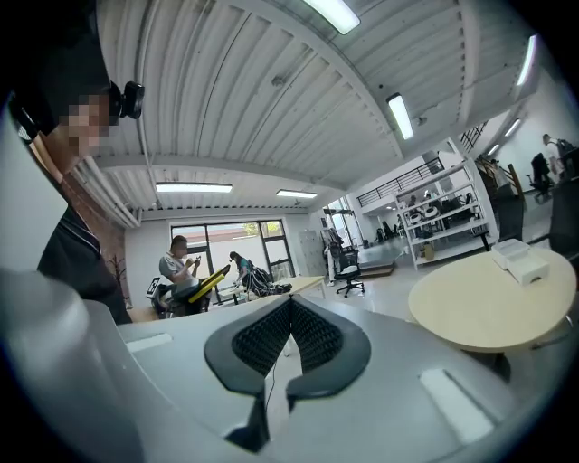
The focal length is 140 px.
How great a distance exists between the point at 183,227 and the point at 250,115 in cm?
329.9

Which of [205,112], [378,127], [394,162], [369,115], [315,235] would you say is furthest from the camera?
[315,235]

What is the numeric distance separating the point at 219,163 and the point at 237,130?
62.0 cm

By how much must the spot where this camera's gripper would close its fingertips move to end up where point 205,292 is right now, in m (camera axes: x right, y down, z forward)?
(-0.182, 0.091, 0.154)

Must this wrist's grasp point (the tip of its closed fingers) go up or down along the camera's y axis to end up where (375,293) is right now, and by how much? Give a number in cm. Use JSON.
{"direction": "down", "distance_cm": 124.3}

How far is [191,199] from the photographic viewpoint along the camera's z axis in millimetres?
2720

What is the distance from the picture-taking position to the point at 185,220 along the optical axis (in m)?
3.074

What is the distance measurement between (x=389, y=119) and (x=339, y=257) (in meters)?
3.181

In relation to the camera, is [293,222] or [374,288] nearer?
[374,288]

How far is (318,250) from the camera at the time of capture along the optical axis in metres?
4.784

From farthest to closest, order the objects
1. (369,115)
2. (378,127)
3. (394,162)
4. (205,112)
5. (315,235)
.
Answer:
(315,235)
(394,162)
(378,127)
(369,115)
(205,112)

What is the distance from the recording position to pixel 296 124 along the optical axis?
5.435 ft

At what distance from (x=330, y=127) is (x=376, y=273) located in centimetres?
354.2

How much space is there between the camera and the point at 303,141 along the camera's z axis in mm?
2026

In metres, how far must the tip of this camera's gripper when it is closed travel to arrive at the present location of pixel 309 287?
1.900

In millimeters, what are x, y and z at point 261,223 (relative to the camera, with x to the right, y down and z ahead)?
(-1011, -157, 4611)

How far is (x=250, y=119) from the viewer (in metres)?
1.414

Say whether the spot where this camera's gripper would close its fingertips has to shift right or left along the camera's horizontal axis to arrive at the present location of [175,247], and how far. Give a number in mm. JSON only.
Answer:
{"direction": "left", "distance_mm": 1473}

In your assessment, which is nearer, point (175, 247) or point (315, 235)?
point (175, 247)

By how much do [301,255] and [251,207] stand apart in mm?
2221

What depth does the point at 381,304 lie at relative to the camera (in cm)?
185.6

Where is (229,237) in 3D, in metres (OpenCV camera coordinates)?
(-1.831, 0.270, 3.881)

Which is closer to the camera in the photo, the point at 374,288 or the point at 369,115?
the point at 369,115

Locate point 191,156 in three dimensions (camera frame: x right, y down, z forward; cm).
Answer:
(-147.0, -106.2, 162.6)

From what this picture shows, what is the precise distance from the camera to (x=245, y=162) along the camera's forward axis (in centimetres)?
215.6

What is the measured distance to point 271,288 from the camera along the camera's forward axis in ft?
5.655

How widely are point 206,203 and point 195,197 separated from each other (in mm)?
392
